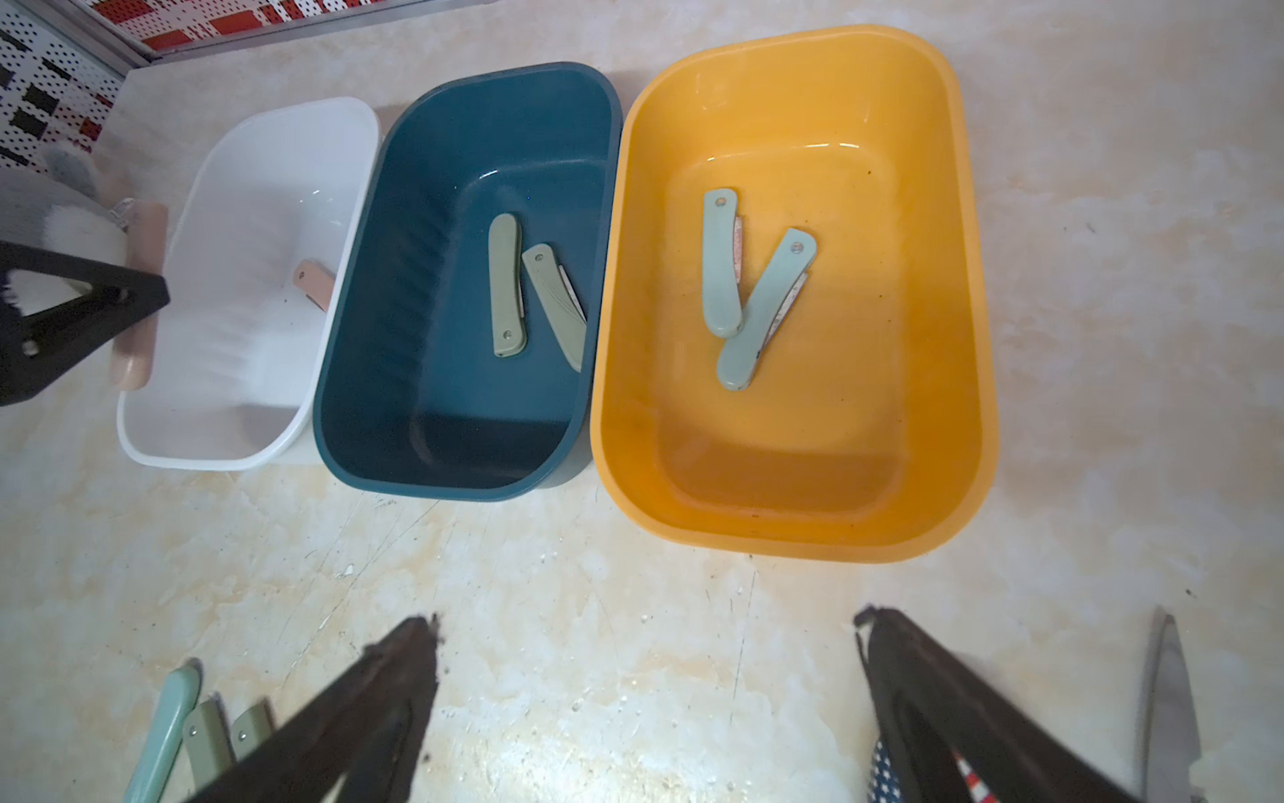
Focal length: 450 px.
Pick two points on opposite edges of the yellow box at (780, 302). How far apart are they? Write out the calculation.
Actual span ≈ 16.7 cm
Edge pixels: (601, 321), (983, 282)
Apparent span = √((983 - 601)² + (321 - 282)²) = 384 px
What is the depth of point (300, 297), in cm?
37.1
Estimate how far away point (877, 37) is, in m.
0.23
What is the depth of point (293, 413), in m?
0.34
